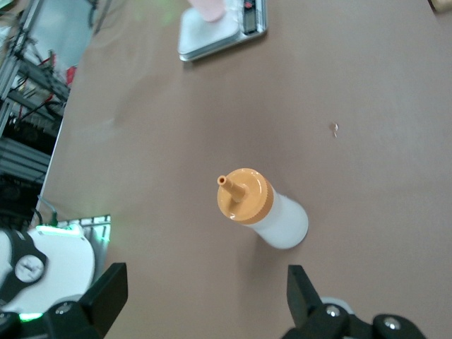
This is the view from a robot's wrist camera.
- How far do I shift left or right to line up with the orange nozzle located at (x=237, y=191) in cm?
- 2cm right
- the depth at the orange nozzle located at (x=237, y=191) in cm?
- approx. 25cm
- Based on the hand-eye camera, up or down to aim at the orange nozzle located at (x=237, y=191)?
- up
